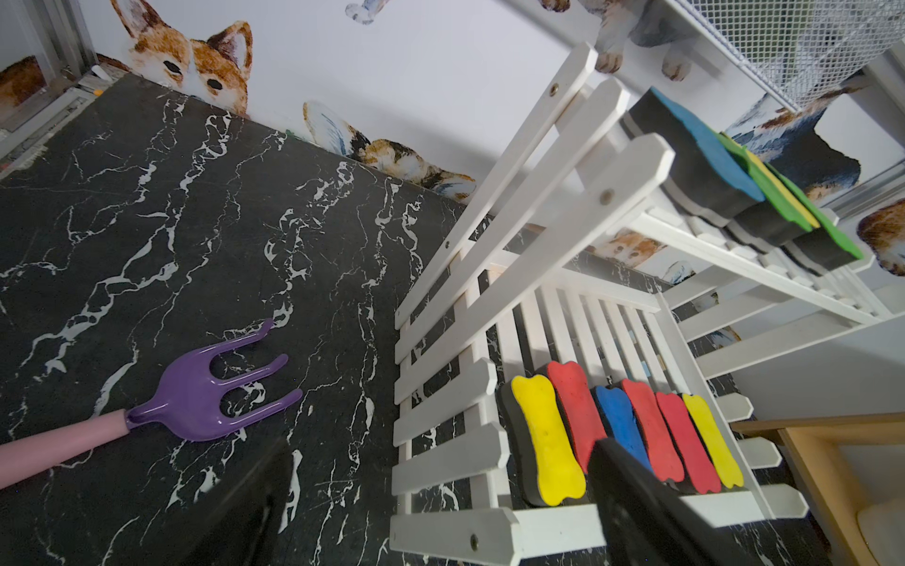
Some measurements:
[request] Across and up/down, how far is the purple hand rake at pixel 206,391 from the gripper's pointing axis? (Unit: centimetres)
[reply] Go 18.9 cm left and 10.3 cm down.
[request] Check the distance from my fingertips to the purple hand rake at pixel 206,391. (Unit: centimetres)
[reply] Estimated at 24.9 cm.
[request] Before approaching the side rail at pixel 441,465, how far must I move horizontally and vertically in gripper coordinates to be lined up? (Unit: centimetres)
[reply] Shift 0.1 cm left and 11.4 cm down.
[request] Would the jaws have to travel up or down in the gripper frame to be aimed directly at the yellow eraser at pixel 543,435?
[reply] Move the gripper down.
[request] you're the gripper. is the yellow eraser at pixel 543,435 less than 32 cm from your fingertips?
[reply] Yes.
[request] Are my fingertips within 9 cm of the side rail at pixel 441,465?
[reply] No.
